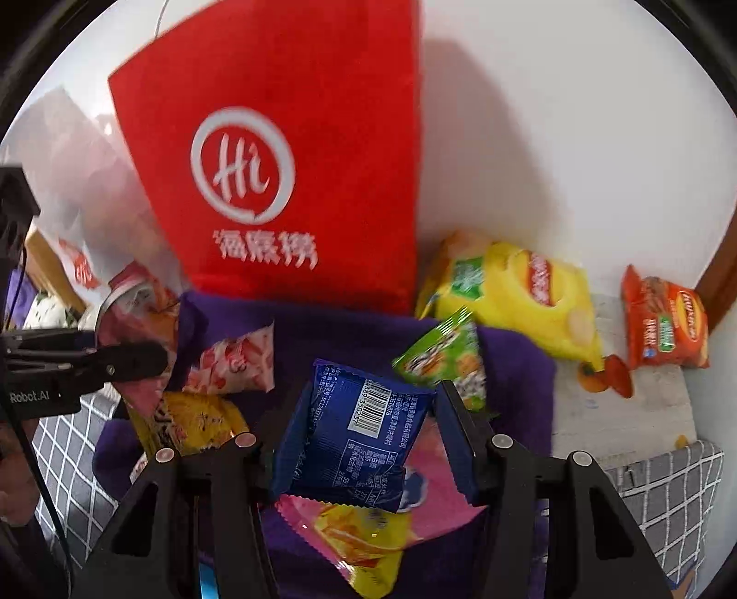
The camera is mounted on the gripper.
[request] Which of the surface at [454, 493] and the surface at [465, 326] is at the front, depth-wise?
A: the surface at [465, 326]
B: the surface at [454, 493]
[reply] B
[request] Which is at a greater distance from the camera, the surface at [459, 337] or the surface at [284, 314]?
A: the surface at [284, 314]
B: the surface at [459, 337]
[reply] A
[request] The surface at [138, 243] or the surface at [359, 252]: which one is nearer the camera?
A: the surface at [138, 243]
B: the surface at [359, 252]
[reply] B
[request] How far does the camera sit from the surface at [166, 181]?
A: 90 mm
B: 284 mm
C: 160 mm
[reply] C
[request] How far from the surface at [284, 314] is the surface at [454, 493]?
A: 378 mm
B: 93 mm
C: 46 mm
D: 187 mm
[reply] D
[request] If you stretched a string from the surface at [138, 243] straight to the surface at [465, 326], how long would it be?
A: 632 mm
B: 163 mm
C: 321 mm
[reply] C
